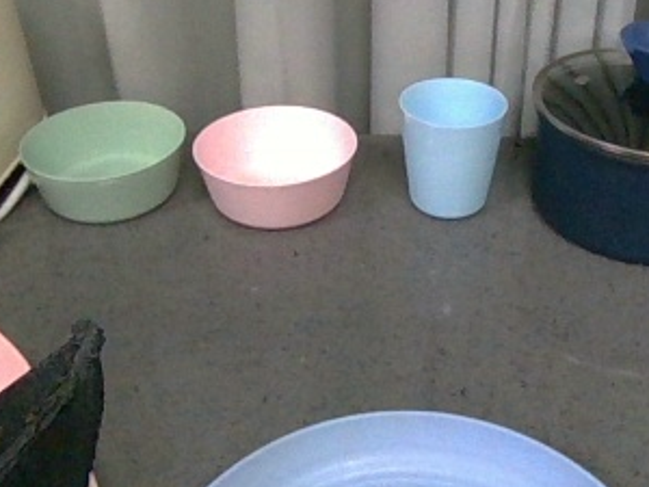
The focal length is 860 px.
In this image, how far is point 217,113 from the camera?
29.23 inches

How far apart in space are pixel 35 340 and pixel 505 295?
284mm

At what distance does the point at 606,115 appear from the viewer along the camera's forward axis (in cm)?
55.6

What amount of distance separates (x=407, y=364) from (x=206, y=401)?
0.113 m

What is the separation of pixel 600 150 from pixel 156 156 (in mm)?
334

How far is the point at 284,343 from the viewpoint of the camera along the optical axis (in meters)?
0.514

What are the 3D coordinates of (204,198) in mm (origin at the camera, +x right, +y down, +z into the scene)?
(-87, -34, 642)

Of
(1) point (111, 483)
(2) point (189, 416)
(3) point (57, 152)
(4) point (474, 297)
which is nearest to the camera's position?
(1) point (111, 483)

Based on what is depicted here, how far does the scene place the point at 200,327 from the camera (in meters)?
0.527

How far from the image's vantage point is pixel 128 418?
1.548 ft

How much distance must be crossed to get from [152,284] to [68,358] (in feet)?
1.558

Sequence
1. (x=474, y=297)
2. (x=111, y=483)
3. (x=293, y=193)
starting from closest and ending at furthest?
(x=111, y=483) < (x=474, y=297) < (x=293, y=193)

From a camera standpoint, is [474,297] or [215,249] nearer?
[474,297]

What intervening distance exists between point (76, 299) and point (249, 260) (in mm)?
111

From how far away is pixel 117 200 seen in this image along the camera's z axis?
0.606m

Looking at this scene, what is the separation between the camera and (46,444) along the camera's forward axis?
0.088m

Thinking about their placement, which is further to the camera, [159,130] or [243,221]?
[159,130]

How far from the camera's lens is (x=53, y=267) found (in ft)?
1.905

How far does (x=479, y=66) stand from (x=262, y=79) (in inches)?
6.84

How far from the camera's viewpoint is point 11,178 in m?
0.662

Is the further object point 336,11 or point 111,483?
point 336,11

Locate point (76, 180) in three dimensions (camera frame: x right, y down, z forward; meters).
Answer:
(-0.166, -0.043, 0.591)

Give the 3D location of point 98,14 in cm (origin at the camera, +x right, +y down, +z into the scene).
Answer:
(-18.1, -18.5, 69.1)
